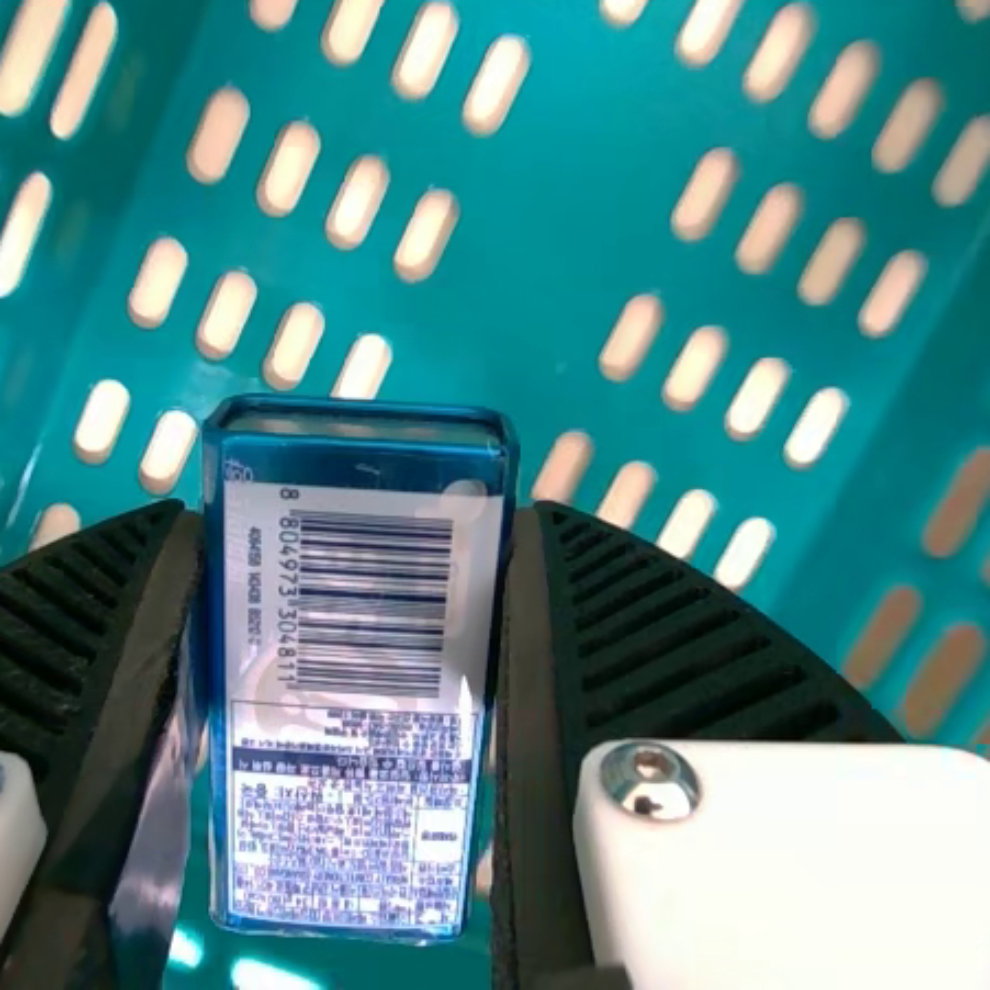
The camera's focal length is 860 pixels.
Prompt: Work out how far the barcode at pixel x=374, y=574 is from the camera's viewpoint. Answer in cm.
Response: 11.2

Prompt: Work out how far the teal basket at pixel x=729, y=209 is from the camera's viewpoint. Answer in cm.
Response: 20.5

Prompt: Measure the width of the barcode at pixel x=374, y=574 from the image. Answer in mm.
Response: 20

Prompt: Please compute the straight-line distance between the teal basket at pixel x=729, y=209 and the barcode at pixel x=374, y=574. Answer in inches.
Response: 5.7

